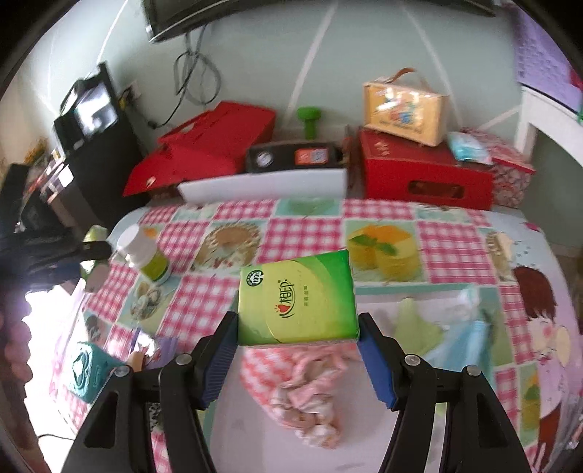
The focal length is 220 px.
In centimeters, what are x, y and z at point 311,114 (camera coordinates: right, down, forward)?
(4.4, -39.4, 52.7)

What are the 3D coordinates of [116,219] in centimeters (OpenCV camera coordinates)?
(-64.3, -13.3, 60.6)

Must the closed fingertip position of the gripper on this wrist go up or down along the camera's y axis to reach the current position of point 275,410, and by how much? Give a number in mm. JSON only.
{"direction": "down", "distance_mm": 96}

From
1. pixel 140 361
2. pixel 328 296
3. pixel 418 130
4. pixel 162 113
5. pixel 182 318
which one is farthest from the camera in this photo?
pixel 162 113

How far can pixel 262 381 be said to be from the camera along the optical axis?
0.617ft

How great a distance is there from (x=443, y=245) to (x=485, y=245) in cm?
9.0

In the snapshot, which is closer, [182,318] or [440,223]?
[182,318]

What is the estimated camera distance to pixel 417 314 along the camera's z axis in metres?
0.223

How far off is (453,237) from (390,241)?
11.2cm

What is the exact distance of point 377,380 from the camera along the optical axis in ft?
0.244

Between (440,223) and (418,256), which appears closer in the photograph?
(418,256)

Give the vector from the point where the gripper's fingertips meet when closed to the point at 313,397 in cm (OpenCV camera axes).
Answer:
(1.4, 8.0, 3.0)

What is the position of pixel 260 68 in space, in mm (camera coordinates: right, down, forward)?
(-101, -551, 476)

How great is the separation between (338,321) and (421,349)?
16.7cm

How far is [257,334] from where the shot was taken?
9.8 cm

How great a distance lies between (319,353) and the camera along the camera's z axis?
0.189 meters

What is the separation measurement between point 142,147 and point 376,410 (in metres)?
1.104

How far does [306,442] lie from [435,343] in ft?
0.507

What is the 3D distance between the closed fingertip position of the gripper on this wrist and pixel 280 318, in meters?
0.033

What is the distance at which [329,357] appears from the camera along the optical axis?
189 mm

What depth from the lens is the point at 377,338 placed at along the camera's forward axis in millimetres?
85

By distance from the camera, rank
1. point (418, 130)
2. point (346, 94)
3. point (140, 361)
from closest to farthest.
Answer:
1. point (140, 361)
2. point (418, 130)
3. point (346, 94)

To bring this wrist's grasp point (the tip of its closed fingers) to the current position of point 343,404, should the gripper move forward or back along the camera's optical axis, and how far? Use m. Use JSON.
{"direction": "forward", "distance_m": 0.051}

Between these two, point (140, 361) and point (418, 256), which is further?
point (418, 256)

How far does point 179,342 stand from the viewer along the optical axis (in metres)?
0.254

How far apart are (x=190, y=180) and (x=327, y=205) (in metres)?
0.348

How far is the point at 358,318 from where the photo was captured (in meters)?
0.100
